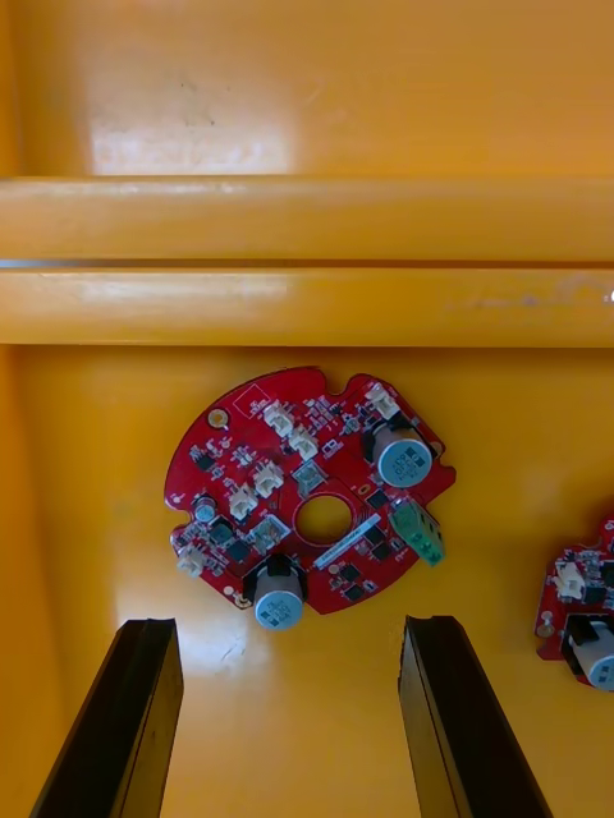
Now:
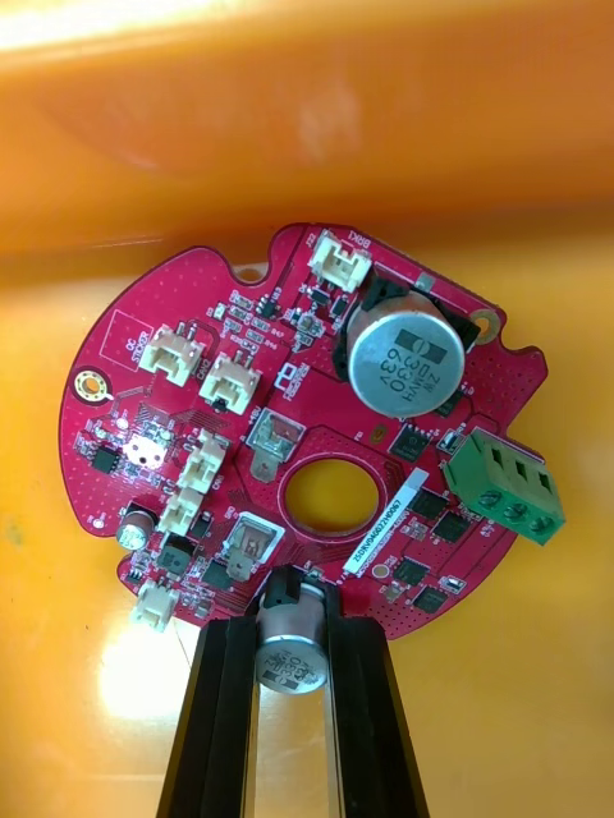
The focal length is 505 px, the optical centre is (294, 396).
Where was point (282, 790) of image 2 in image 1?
[281, 688]
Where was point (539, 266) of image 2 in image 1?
[467, 373]
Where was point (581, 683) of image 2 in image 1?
[475, 621]
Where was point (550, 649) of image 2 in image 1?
[458, 600]
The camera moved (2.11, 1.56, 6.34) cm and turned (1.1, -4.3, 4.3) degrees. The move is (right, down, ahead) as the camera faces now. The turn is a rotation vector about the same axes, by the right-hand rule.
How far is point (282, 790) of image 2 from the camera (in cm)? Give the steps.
Match in image 1: (281, 688)
Lens distortion: too large to triangulate
Estimated depth ≈ 12.7 cm
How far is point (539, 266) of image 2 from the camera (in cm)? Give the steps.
Match in image 1: (467, 373)
Lens distortion: small
With the camera's turn undone = (467, 373) rotated by (-1.1, 4.3, -4.3) degrees = (508, 367)
Shift in y = 367 - 266 = 101 px
Pixels from centre = 367 - 396 = -29 px
Depth = (focal length * move down - pixels from centre * move ahead) / shift = (505 * 1.56 - (-29) * 6.34) / 101 = (787.8 - (-183.86)) / 101 = 971.66 / 101 = 9.6 cm
